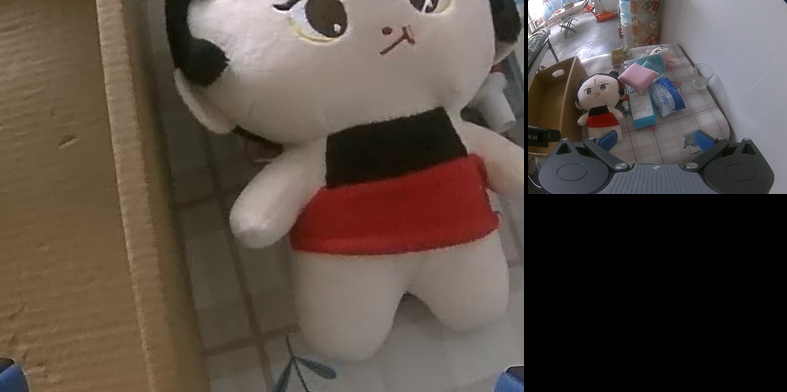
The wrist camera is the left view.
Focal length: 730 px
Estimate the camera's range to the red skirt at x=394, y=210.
Close to 30.1 centimeters.
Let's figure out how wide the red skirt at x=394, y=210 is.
3.2 centimeters wide.
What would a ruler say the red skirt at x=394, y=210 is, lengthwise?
It comes to about 8.9 centimeters.
